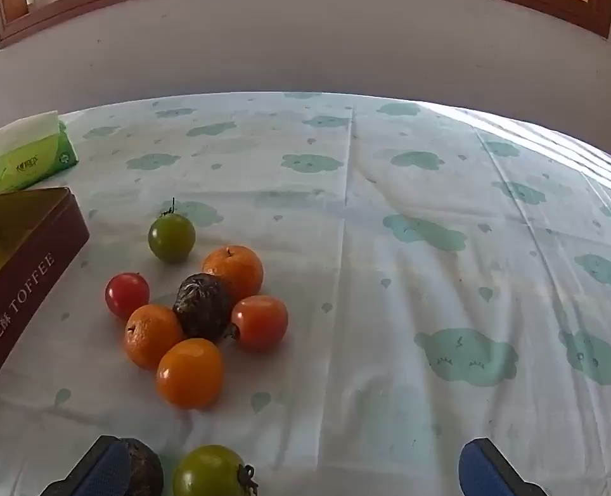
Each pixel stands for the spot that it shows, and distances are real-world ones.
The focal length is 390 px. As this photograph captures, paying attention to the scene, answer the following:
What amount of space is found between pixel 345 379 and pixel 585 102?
904 millimetres

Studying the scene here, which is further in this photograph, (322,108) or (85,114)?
(85,114)

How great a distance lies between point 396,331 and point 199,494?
15.3 cm

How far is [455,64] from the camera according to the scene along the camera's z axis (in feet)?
2.407

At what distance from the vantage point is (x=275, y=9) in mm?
727

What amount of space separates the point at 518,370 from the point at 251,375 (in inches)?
6.52

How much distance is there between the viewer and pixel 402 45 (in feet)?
2.407

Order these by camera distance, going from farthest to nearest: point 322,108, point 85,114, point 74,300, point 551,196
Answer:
point 85,114, point 322,108, point 551,196, point 74,300

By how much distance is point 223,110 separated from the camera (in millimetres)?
565

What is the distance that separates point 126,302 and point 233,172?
0.674ft

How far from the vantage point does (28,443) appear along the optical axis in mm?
167

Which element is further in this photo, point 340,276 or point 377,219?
point 377,219

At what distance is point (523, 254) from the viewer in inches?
11.80

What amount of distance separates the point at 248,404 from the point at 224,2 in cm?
84.1

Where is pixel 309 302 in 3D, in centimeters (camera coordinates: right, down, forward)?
(0.3, 3.6, 25.4)

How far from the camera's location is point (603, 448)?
0.162m

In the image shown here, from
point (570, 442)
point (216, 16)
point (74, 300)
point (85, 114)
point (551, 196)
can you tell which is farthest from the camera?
point (216, 16)

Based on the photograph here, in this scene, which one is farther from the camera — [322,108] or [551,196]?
[322,108]

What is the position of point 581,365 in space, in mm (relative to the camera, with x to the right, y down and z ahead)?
(192, 70, 212)

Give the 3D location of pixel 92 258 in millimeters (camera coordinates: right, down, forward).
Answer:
(-180, 2, 297)

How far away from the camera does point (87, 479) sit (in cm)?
7.2

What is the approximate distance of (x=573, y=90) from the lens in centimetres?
68.7

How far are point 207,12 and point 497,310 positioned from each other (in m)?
0.835
